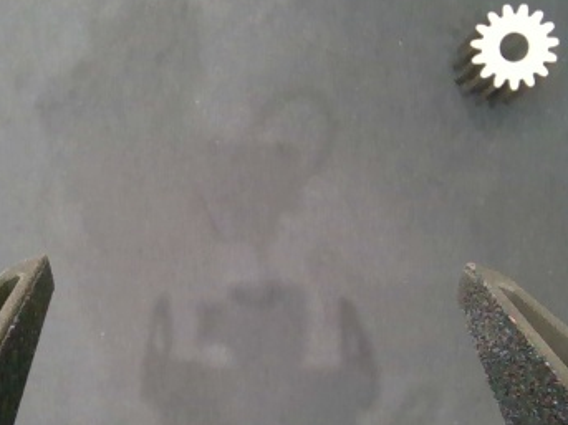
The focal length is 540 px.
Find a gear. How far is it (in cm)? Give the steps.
Pixel: (505, 52)
Edges: (477, 26), (534, 83)
Size in pixels = sqrt((534 - 477)^2 + (83 - 26)^2) = 81 px
True size: about 4.1 cm
Depth = focal length * true size / size in pixels = 540 * 4.1 / 81 = 27.3 cm
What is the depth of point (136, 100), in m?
0.307
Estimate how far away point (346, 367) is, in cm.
30.5
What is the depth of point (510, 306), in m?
0.106
